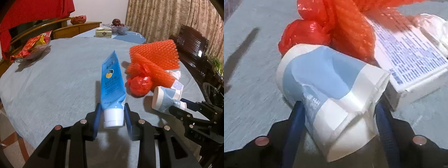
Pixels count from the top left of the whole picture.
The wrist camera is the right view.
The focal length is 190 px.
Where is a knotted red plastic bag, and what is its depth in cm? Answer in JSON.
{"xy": [306, 28], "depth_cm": 18.0}
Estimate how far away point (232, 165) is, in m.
0.062
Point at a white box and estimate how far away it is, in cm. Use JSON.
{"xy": [414, 62], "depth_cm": 14.4}
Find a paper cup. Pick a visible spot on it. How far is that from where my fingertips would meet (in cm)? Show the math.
Where the fingertips would meet: pixel (341, 108), depth ≈ 12.9 cm
Paper cup: pixel (332, 90), depth ≈ 12.6 cm
Forward = object depth − fingertip depth = 12.6 − 12.9 = -0.3 cm
Right of the fingertips ≈ -0.6 cm
Down from the fingertips ≈ -1.4 cm
Distance = √(forward² + right² + down²) = √((-0.3)² + (-0.6)² + (-1.4)²) = 1.6 cm
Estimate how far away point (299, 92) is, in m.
0.126
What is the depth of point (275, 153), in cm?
7.0
